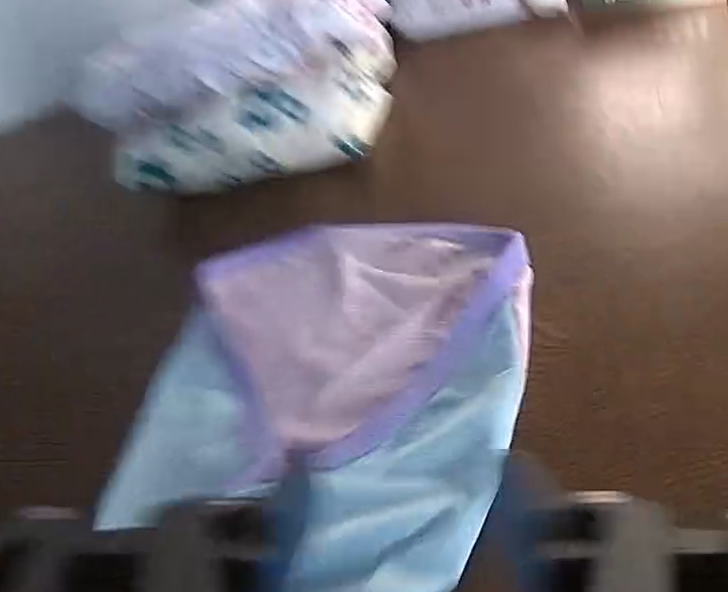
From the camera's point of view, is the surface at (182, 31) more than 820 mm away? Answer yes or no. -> no
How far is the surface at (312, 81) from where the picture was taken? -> The surface at (312, 81) sits about 38.9 cm away.
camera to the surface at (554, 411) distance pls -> Estimated at 25.4 cm.
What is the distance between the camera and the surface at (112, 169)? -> 52.4 cm from the camera.
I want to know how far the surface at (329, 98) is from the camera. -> 39.9 cm or so.
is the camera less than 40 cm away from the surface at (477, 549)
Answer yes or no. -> yes
